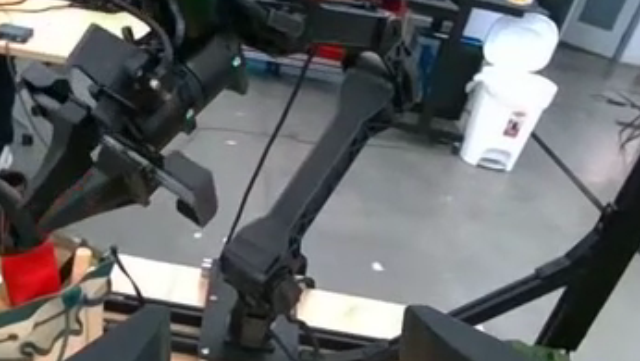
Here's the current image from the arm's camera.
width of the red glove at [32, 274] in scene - 2.2 inches.
